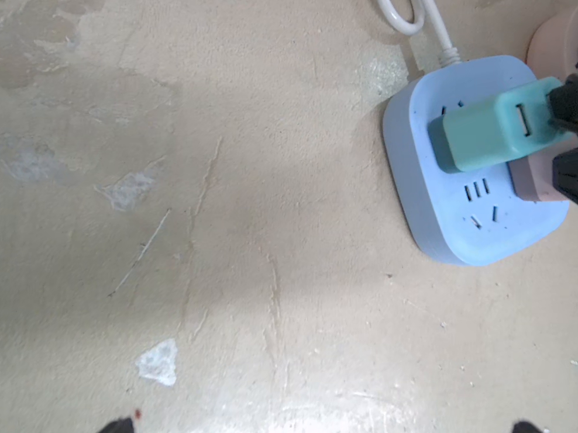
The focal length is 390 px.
**How much should the end effector move right or left, up or down, and forward or back to get to the block near column 490, row 129? I need it in mm.**
Right: 76 millimeters, then up: 27 millimeters, then forward: 101 millimeters.

